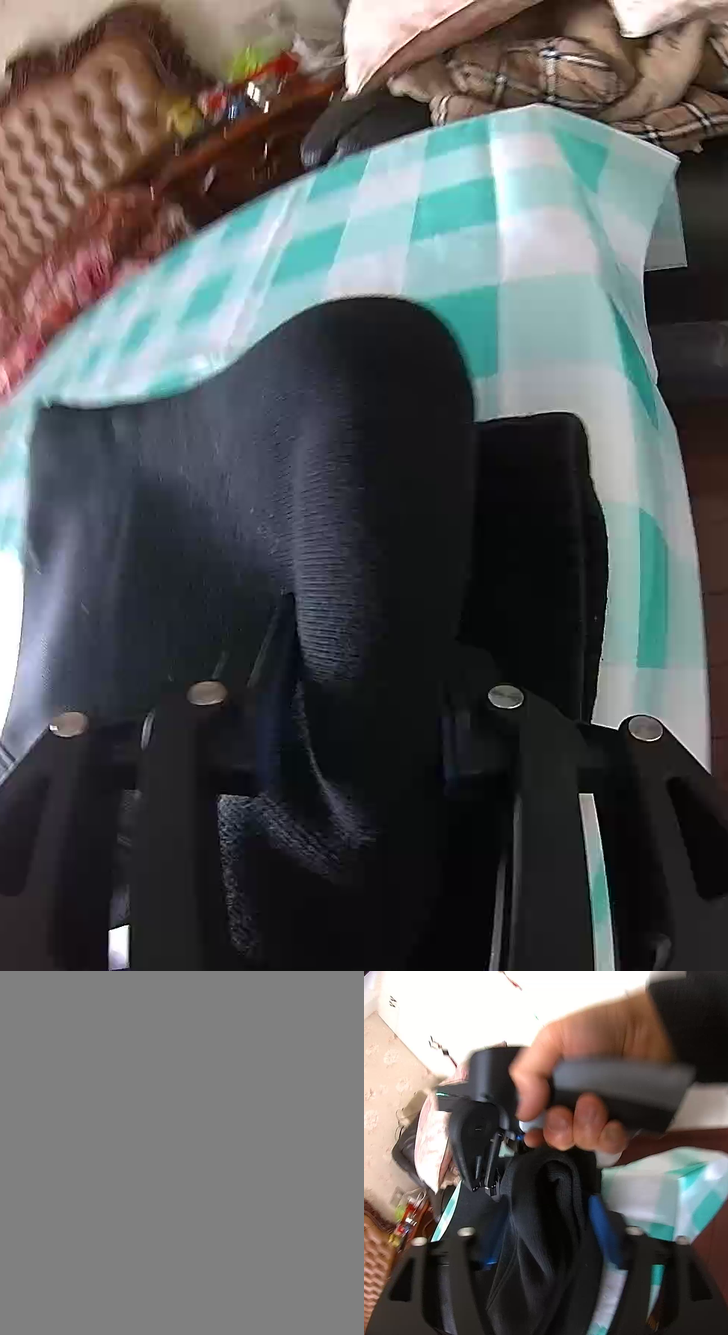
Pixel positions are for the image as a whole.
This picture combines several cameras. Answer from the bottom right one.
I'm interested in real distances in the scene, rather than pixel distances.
Calculate the distance from the spot at pixel 477,1062 to the spot at pixel 437,1140. -> 70.3 cm
What depth would a depth sensor at the camera report for the spot at pixel 437,1140? -> 63.8 cm
Please tell me the depth of the spot at pixel 488,1113 as seen from the camera. -> 9.8 cm
What's the depth to the spot at pixel 419,1171? -> 66.3 cm
Find the depth of the spot at pixel 465,1043. -> 87.7 cm
is the spot at pixel 650,1258 more distant from the lens than the spot at pixel 446,1059 -> no
i need the depth for the spot at pixel 477,1062 -> 8.0 cm
